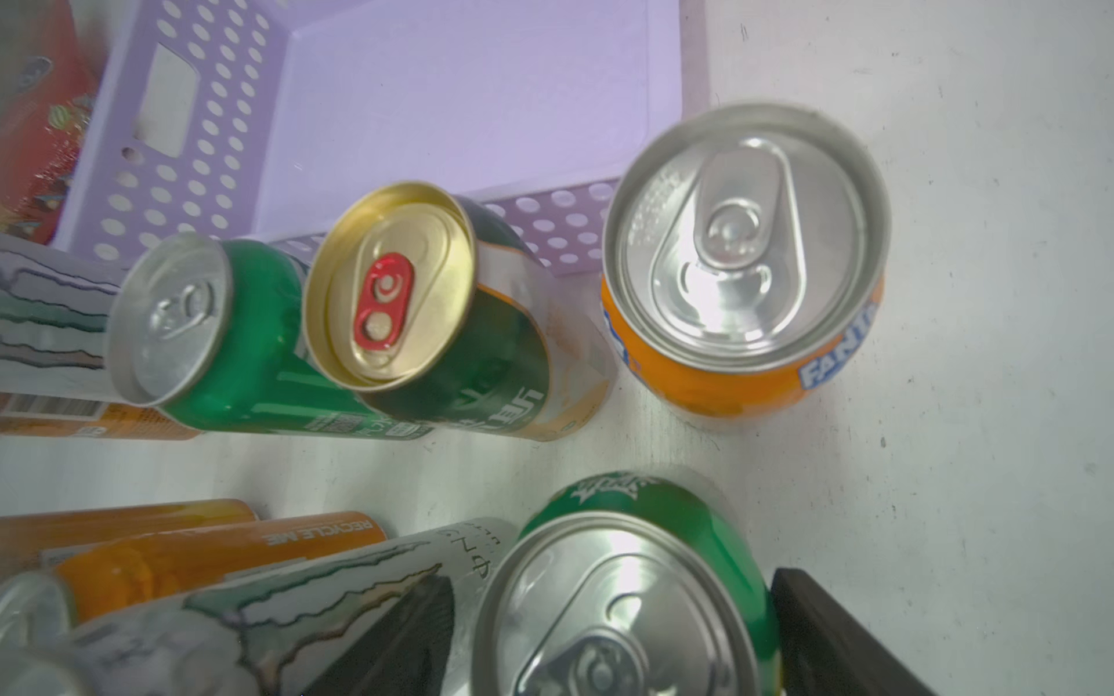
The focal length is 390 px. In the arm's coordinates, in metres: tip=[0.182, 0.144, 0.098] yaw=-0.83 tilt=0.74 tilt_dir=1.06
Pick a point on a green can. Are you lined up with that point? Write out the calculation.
Green can: at (630, 608)
Spot straight below the gripper: (590, 586)
Gap right in the image ≈ 0.014 m
Gap up in the image ≈ 0.003 m
Image right, in the arm's axes = (cos(yaw), sin(yaw)) = (cos(-0.83), sin(-0.83)) = (0.675, -0.738)
Image up, in the arm's axes = (-sin(yaw), cos(yaw)) = (0.738, 0.675)
Move = gap right * image right + gap up * image up = 0.014 * (0.675, -0.738) + 0.003 * (0.738, 0.675) = (0.012, -0.008) m
New position = tip + move = (0.182, 0.144) + (0.012, -0.008) = (0.194, 0.136) m
Length of the move = sqrt(0.012^2 + (-0.008)^2) = 0.014 m
Lined up (within 0.02 m)? 0.014 < 0.02, so yes
